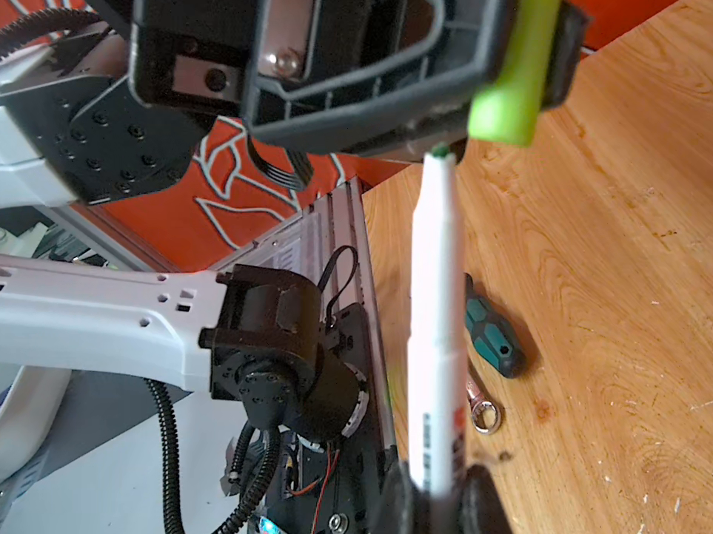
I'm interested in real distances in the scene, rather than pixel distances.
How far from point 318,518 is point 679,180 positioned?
381 millimetres

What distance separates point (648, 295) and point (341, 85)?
1.087 ft

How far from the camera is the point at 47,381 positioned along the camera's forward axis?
737 millimetres

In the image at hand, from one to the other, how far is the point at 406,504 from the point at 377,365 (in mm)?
383

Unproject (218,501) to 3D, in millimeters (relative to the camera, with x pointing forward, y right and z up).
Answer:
(487, -115, -189)

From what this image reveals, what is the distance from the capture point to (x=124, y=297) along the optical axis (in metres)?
0.349

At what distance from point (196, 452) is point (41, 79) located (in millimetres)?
404

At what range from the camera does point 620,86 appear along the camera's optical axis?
0.477 m

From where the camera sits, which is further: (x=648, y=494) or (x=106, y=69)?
(x=648, y=494)

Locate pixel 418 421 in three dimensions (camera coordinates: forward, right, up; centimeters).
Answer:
(8.3, 1.1, -2.3)

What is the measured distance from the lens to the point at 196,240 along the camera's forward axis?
0.726 meters

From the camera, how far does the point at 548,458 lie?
329 millimetres

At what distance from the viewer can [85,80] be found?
21.1 cm

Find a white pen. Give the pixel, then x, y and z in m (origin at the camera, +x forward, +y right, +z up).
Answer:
[437, 318], at (0.077, 0.013, -0.007)

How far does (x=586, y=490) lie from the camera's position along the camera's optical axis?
0.305 m

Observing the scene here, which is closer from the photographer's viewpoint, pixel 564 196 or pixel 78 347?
pixel 78 347

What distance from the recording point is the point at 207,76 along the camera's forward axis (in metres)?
0.139
